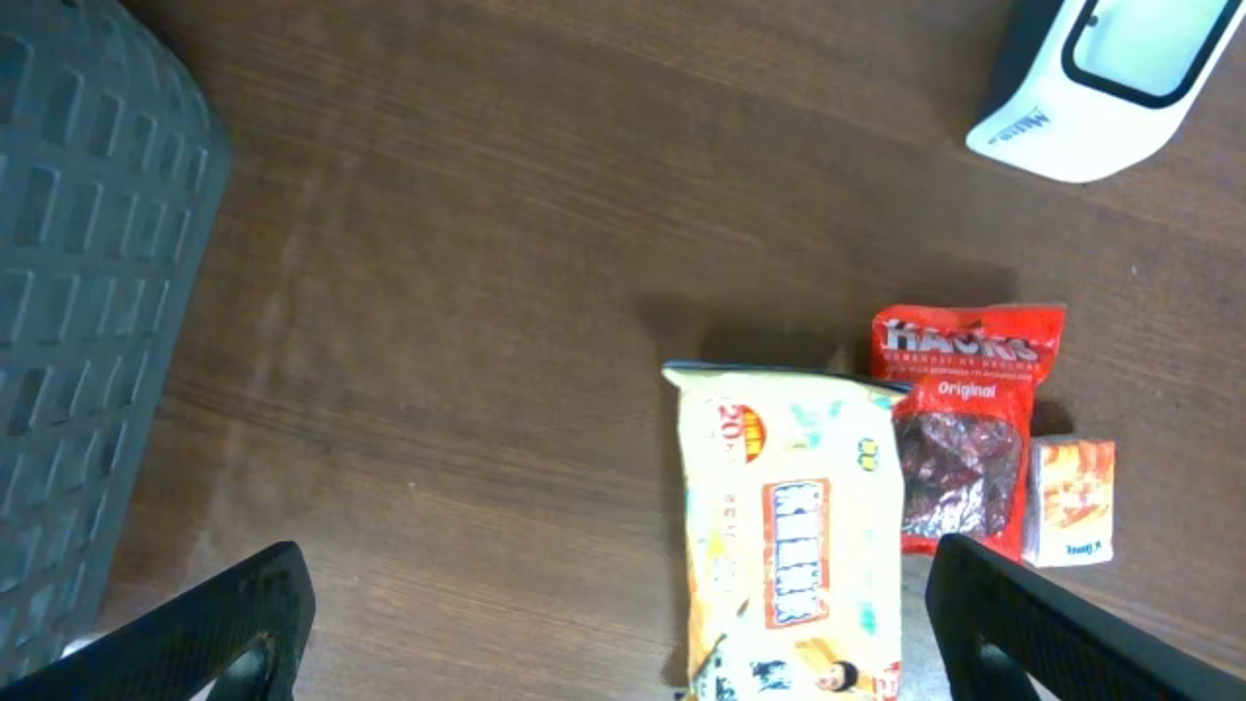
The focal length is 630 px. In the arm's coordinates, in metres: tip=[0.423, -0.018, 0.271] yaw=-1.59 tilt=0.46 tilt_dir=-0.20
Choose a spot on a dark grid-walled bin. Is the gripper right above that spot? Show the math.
Dark grid-walled bin: at (113, 147)
Going straight down, the gripper lands at: (580, 404)
Gap right in the picture: about -0.181 m
Gap up in the picture: about 0.109 m
Picture right, in the arm's axes = (cos(yaw), sin(yaw)) = (cos(-1.59), sin(-1.59)) = (-0.019, -1.000)
Picture up, in the arm's axes = (-sin(yaw), cos(yaw)) = (1.000, -0.019)
Move = gap right * picture right + gap up * picture up = -0.181 * (-0.019, -1.000) + 0.109 * (1.000, -0.019) = (0.112, 0.179) m
Target = tip + move = (0.423, -0.018) + (0.112, 0.179) = (0.535, 0.161) m
Length of the move = sqrt(0.112^2 + 0.179^2) = 0.211 m
Lined up (within 0.02 m)? 0.211 >= 0.02, so no
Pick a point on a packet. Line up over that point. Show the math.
Packet: at (793, 483)
Going straight down, the gripper lands at: (580, 404)
Gap right in the picture: about 0.116 m
Gap up in the picture: about -0.039 m
Picture right, in the arm's axes = (cos(yaw), sin(yaw)) = (cos(-1.59), sin(-1.59)) = (-0.019, -1.000)
Picture up, in the arm's axes = (-sin(yaw), cos(yaw)) = (1.000, -0.019)
Move = gap right * picture right + gap up * picture up = 0.116 * (-0.019, -1.000) + (-0.039) * (1.000, -0.019) = (-0.041, -0.115) m
Target = tip + move = (0.423, -0.018) + (-0.041, -0.115) = (0.382, -0.133) m
Length of the move = sqrt((-0.041)^2 + (-0.115)^2) = 0.122 m
Lined up before the move (within 0.02 m)? 0.122 >= 0.02, so no
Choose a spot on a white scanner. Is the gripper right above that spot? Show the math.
White scanner: at (1104, 65)
Going straight down, the gripper lands at: (580, 404)
Gap right in the picture: about 0.268 m
Gap up in the picture: about 0.184 m
Picture right, in the arm's axes = (cos(yaw), sin(yaw)) = (cos(-1.59), sin(-1.59)) = (-0.019, -1.000)
Picture up, in the arm's axes = (-sin(yaw), cos(yaw)) = (1.000, -0.019)
Move = gap right * picture right + gap up * picture up = 0.268 * (-0.019, -1.000) + 0.184 * (1.000, -0.019) = (0.179, -0.271) m
Target = tip + move = (0.423, -0.018) + (0.179, -0.271) = (0.602, -0.289) m
Length of the move = sqrt(0.179^2 + (-0.271)^2) = 0.325 m
Lined up (within 0.02 m)? 0.325 >= 0.02, so no
